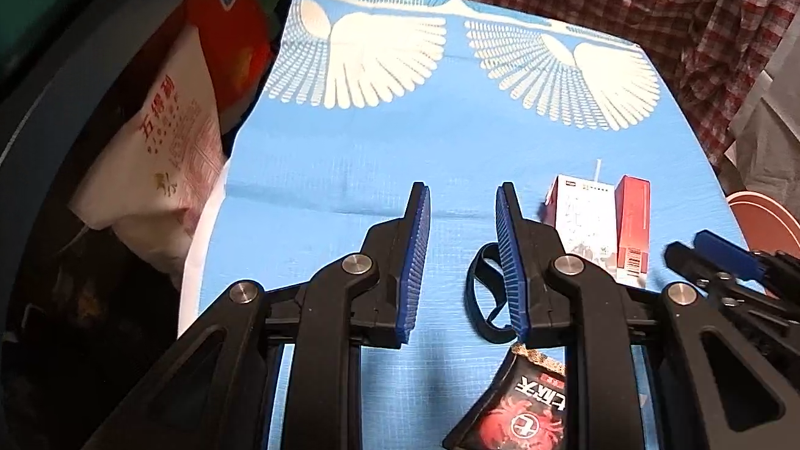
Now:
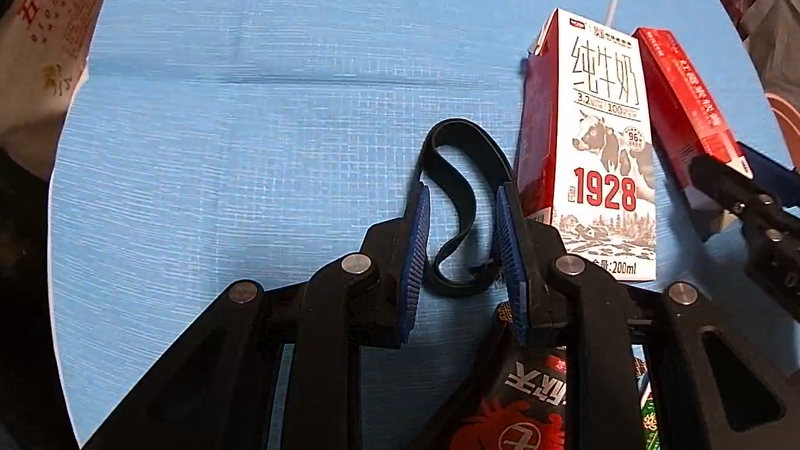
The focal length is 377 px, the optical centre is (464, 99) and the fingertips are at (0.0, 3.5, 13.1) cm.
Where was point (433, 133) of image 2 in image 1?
[482, 250]
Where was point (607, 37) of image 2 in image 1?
[591, 189]
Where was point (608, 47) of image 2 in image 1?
[593, 196]
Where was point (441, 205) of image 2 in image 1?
[487, 293]
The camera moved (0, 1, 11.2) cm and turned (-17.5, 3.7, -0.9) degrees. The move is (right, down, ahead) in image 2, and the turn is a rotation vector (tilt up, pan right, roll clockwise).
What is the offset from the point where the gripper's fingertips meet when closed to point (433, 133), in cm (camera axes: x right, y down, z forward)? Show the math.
Same point in image 1: (482, 250)
Lens distortion: too large to triangulate
Depth by eye ≈ 15.1 cm
Right of the camera = (x - centre x) × depth / focal length = (433 - 464) × 15.1 / 377 = -1.2 cm
Down from the camera = (y - centre y) × depth / focal length = (133 - 99) × 15.1 / 377 = 1.4 cm
From the fingertips = (right, down, depth) - fingertips = (-1.2, 1.4, 15.1) - (0.0, 3.5, 13.1) = (-1.2, -2.1, 2.0) cm
Between the fingers? no
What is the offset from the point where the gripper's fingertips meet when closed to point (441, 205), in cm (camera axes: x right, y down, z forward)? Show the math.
Same point in image 1: (487, 293)
Lens distortion: too large to triangulate
Depth by eye ≈ 14.7 cm
Right of the camera ≈ -1.0 cm
Down from the camera ≈ 4.3 cm
From the fingertips = (right, down, depth) - fingertips = (-1.0, 4.3, 14.7) - (0.0, 3.5, 13.1) = (-1.0, 0.8, 1.6) cm
Between the fingers? maybe
